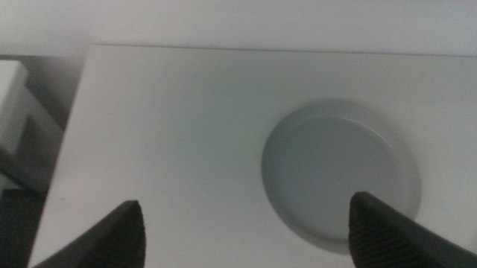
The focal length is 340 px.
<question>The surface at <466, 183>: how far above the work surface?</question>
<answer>0.0 cm.</answer>
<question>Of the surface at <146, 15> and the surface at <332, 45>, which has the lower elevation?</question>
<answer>The surface at <332, 45>.</answer>
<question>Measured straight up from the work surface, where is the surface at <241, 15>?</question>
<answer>7.4 cm.</answer>
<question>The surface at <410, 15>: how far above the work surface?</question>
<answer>8.5 cm.</answer>
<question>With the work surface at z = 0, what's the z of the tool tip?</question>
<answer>26.5 cm.</answer>
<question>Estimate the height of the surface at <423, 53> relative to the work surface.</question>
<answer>1.7 cm.</answer>
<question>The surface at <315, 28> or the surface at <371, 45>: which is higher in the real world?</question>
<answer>The surface at <315, 28>.</answer>
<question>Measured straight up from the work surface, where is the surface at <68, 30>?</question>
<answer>3.4 cm.</answer>
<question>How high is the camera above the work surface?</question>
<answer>38.4 cm.</answer>
